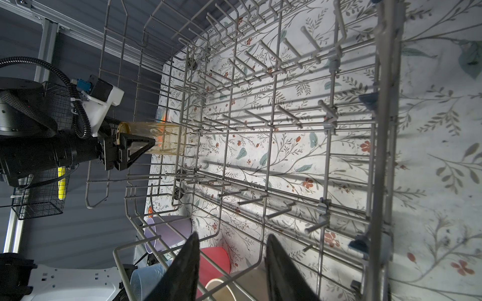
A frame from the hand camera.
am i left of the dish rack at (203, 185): No.
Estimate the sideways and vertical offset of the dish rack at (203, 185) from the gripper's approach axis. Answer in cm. left 7.3, down 20.3
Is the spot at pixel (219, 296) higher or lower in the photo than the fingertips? Lower.
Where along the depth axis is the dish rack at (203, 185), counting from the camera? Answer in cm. 45.3
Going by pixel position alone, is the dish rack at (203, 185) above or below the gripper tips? Above.
